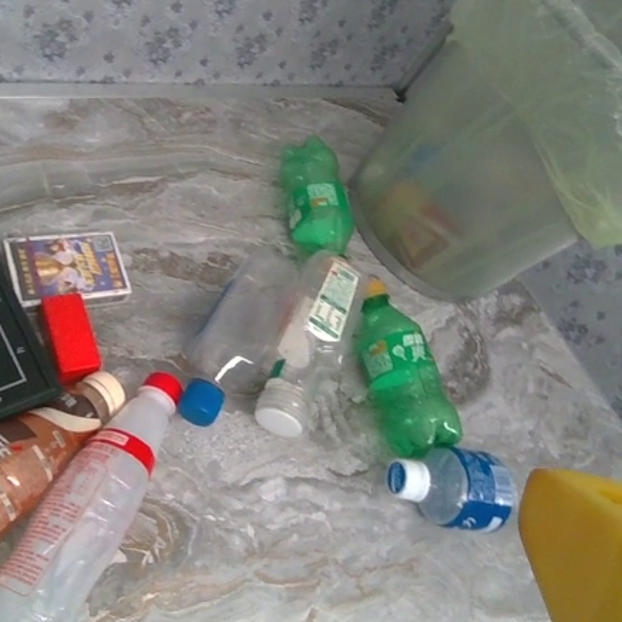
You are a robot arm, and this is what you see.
Q1. the red block at (x=67, y=322) vs the green bottle at (x=417, y=417), which is bigger irl
Reply in plain English.
A1. It's the green bottle.

Q2. Could you work out the distance between the green bottle at (x=417, y=417) and the brownish-orange bottle at (x=3, y=467)? Reply in plain English.
A2. It's about 31.7 cm.

Q3. To pick up the red block at (x=67, y=322), how wide is it across? Reply in plain English.
A3. Close to 2.9 cm.

Q4. Confirm or deny: the green bottle at (x=417, y=417) is wider than 9 cm.
A4. No.

Q5. Which one is more distant from the lens: the green bottle at (x=417, y=417) or the brownish-orange bottle at (x=3, y=467)? Reply in plain English.
A5. The green bottle is further away.

